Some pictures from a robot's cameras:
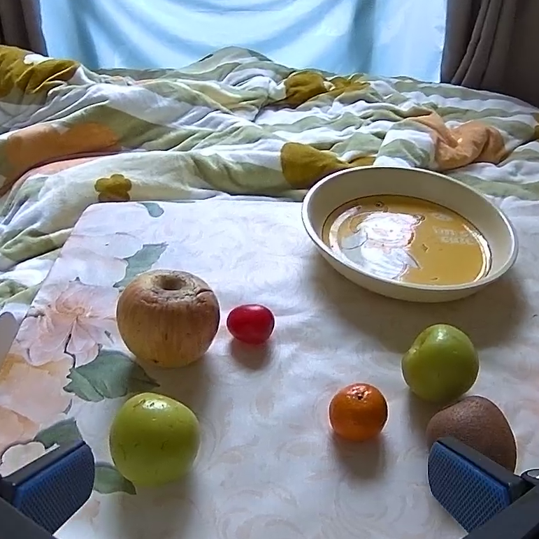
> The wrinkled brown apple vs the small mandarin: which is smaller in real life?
The small mandarin
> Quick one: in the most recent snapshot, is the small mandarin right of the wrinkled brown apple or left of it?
Right
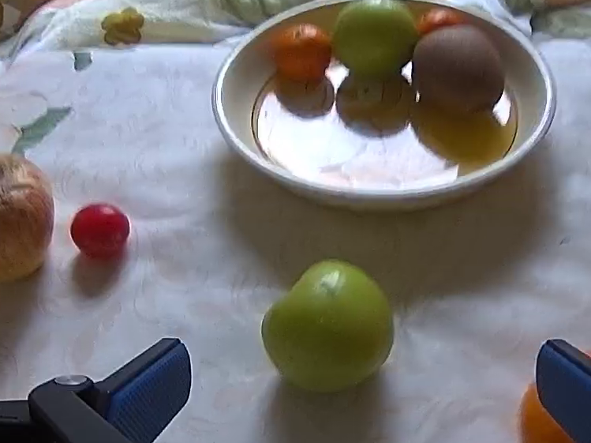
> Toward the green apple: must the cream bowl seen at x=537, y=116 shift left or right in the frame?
Left
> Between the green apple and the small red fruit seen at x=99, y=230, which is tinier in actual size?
The small red fruit
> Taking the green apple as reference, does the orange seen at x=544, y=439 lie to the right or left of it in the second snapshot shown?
Right
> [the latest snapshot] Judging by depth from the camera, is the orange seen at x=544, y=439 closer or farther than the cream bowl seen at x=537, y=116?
Closer
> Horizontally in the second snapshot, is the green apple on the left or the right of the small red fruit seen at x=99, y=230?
Right
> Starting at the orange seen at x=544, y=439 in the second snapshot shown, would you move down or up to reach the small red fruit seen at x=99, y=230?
Up
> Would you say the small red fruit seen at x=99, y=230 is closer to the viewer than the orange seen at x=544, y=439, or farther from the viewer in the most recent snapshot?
Farther
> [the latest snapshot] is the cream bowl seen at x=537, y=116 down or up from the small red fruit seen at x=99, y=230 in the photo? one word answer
Up
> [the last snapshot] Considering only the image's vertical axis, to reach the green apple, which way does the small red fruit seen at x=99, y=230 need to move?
Down
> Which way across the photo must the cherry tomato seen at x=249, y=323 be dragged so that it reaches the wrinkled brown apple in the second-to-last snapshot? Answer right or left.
Left
